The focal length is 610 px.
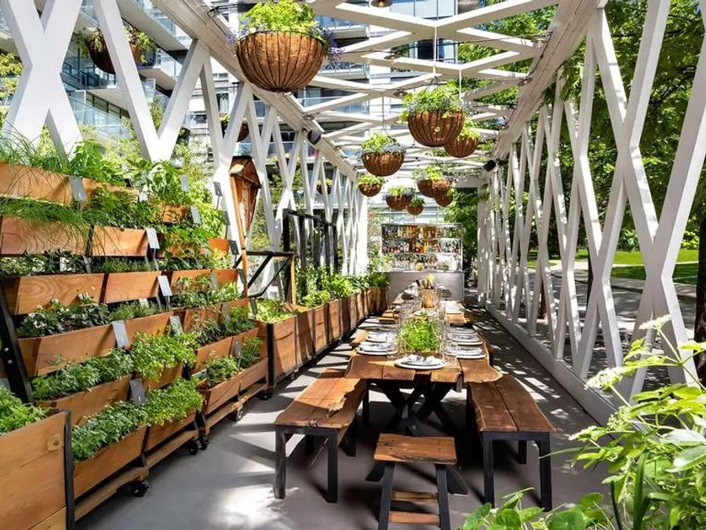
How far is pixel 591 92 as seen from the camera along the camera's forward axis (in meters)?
5.70

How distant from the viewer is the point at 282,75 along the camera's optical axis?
161 inches

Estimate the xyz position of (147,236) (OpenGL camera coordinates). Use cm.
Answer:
(-134, 18, -392)

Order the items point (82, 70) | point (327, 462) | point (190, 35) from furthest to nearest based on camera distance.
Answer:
point (82, 70)
point (190, 35)
point (327, 462)

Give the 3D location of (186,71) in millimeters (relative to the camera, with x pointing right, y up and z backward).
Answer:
(-1505, 1741, -5428)

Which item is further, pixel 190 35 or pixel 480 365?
pixel 190 35

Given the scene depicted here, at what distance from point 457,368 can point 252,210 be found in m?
3.81

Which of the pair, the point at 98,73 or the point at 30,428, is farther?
the point at 98,73

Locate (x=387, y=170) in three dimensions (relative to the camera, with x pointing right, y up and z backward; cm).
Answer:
(48, 133, -873)

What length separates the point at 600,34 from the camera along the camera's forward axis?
521cm

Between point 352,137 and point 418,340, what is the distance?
9.83 meters

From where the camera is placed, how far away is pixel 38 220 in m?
2.84

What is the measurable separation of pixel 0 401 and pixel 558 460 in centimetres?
349

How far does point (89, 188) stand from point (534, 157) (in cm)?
640

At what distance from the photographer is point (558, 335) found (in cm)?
737

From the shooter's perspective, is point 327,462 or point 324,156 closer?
point 327,462

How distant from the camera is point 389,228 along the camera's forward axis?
21.7 m

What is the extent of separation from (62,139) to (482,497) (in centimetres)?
331

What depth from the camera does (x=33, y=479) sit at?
233 cm

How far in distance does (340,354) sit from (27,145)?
6826 millimetres

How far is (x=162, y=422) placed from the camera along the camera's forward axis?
11.8 ft

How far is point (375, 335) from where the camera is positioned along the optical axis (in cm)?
547

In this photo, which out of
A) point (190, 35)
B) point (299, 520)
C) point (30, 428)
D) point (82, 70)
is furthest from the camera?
point (82, 70)
